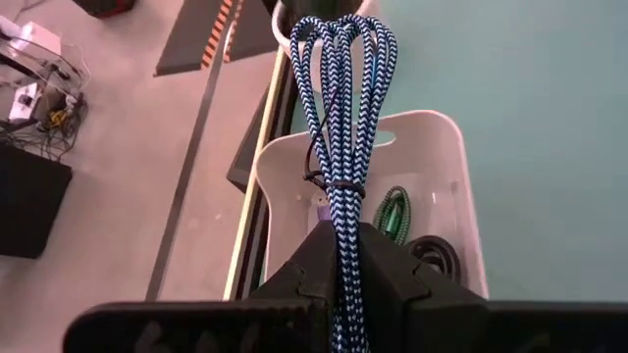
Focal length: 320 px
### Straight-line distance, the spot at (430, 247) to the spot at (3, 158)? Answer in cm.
215.2 cm

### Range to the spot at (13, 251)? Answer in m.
1.627 m

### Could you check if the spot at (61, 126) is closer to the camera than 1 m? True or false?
false

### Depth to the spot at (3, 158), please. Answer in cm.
158.7 cm

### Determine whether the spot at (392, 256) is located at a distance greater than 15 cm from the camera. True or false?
false

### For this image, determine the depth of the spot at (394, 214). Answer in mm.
262 mm

